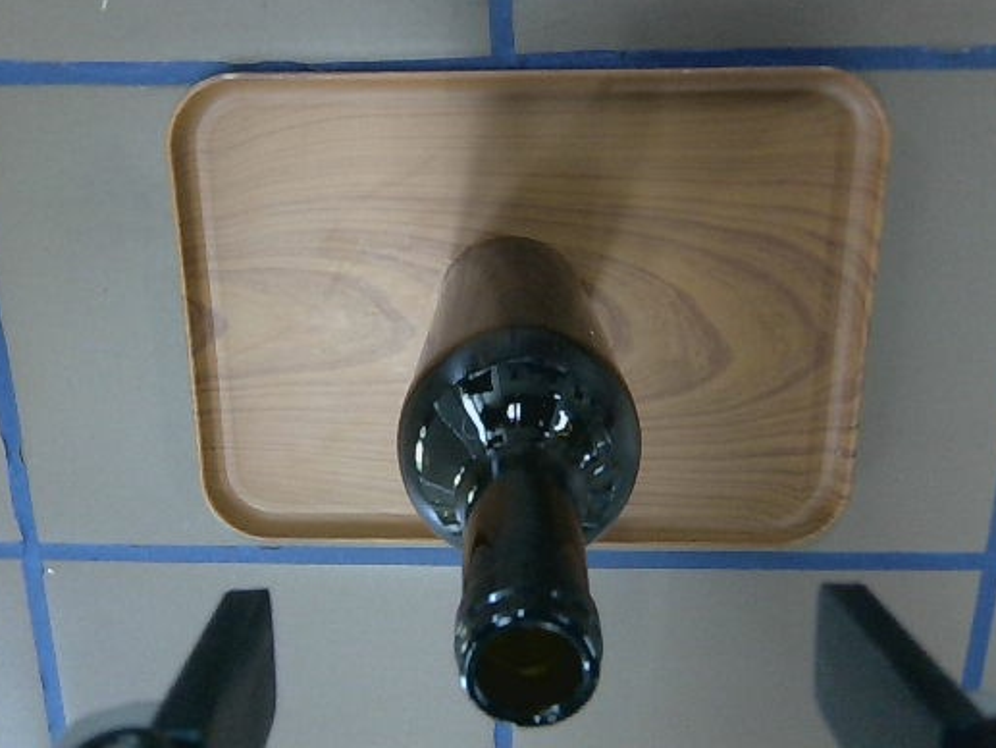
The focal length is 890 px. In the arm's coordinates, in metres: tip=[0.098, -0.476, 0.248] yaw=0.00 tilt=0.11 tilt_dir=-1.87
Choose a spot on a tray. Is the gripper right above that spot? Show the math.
Tray: at (709, 199)
Where the gripper would land: (527, 440)
Gap right in the image: about 0.086 m
Gap up in the image: about 0.040 m
Image right, in the arm's axes = (cos(yaw), sin(yaw)) = (cos(0.00), sin(0.00)) = (1.000, 0.000)
Image up, in the arm's axes = (-sin(yaw), cos(yaw)) = (0.000, 1.000)
Move = gap right * image right + gap up * image up = 0.086 * (1.000, 0.000) + 0.040 * (0.000, 1.000) = (0.086, 0.040) m
New position = tip + move = (0.098, -0.476) + (0.086, 0.040) = (0.184, -0.436) m
Distance to move = sqrt(0.086^2 + 0.040^2) = 0.095 m
Lined up (within 0.02 m)? 0.095 >= 0.02, so no
